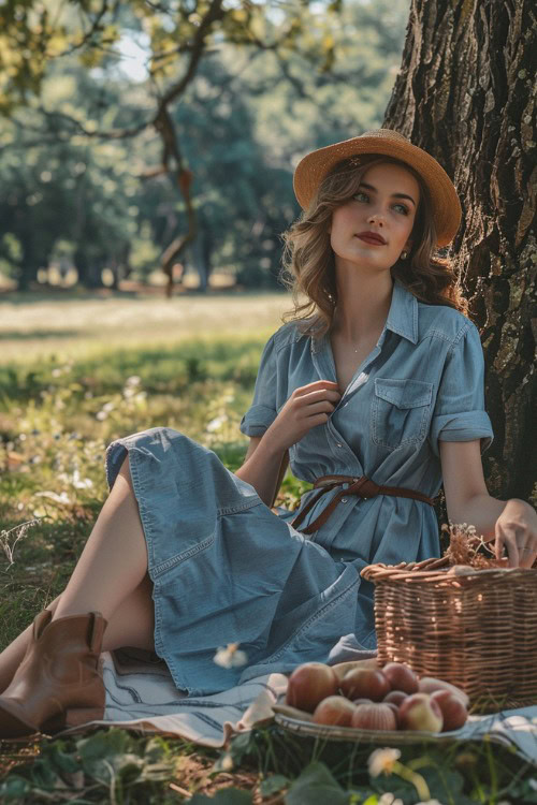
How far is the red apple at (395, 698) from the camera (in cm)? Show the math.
Edges: (383, 702), (408, 696)
Actual size ≈ 6.1 cm
Apparent size = √((408 - 383)² + (702 - 696)²) = 26 px
Focal length ≈ 1060 px
Depth = focal length × actual size / apparent size = 1060 × 6.1 / 26 = 248.7 cm
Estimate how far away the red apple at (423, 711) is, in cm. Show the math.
Edges: (398, 714), (442, 714)
Actual size ≈ 9.9 cm
Apparent size = 442 - 398 = 44 px
Depth = focal length × actual size / apparent size = 1060 × 9.9 / 44 = 238.5 cm
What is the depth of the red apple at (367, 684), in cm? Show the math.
Edges: (340, 686), (389, 686)
Actual size ≈ 11.7 cm
Apparent size = 389 - 340 = 49 px
Depth = focal length × actual size / apparent size = 1060 × 11.7 / 49 = 253.1 cm
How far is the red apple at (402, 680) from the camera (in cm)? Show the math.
Edges: (386, 678), (418, 678)
Actual size ≈ 7.7 cm
Apparent size = 418 - 386 = 32 px
Depth = focal length × actual size / apparent size = 1060 × 7.7 / 32 = 255.1 cm
